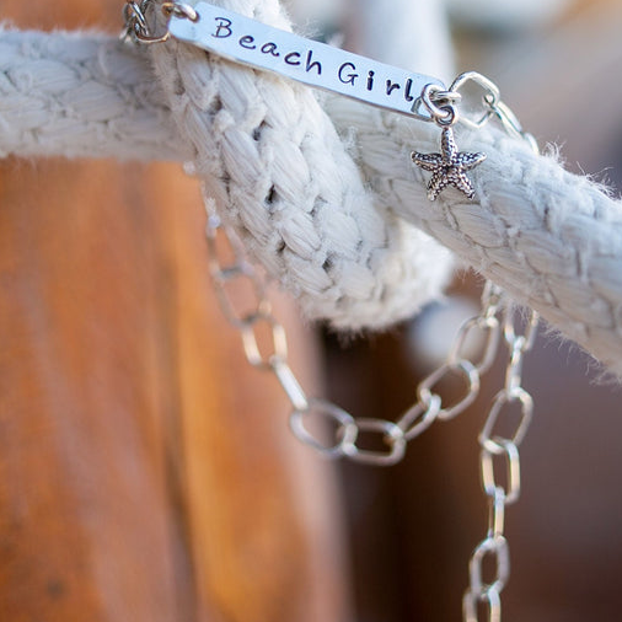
- I'd like the real length of the silver bar pendant at (300, 59), please. Give it in inches.
- 1.4 inches
- How wide must the gripper open to fit around the silver bar pendant at (300, 59) (inches)?
- 0.2 inches
